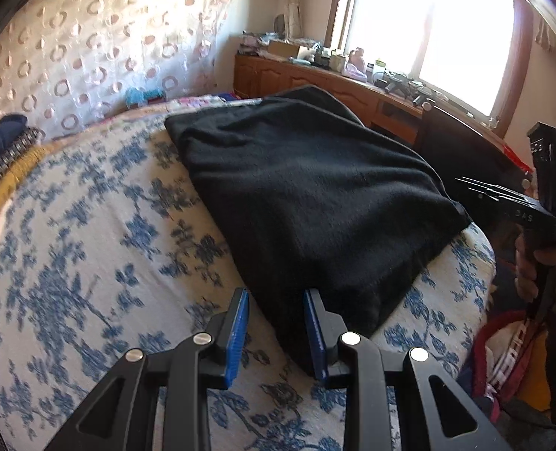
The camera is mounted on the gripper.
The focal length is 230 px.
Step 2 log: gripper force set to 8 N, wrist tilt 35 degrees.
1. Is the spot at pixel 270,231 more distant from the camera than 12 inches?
no
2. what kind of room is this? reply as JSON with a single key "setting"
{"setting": "bedroom"}
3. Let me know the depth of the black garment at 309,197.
6 inches
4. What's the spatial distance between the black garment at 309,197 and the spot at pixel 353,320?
3 inches
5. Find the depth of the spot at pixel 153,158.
9 inches
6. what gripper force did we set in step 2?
The gripper force was set to 8 N.
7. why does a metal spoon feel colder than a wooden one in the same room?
Metal conducts heat away from your hand faster than wood does, so it feels colder at the same temperature.
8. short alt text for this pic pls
Dark clothing spread on a patterned bed
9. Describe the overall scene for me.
A dark piece of clothing lies spread out on a bed with a light cover in a blue floral print. Dark gripper fingers reach in from the bottom edge, and a hand holding a black device shows at the right. Behind the bed there's a wooden cabinet with assorted small items on top, near a bright window or mirror.
